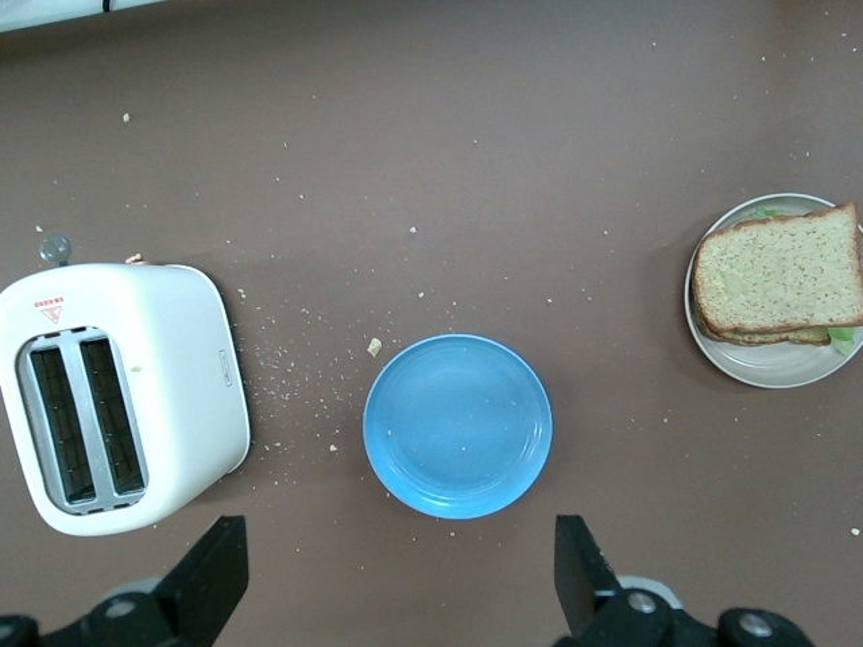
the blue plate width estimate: 19.7 cm.
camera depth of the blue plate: 56.3 cm.
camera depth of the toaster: 40.8 cm.
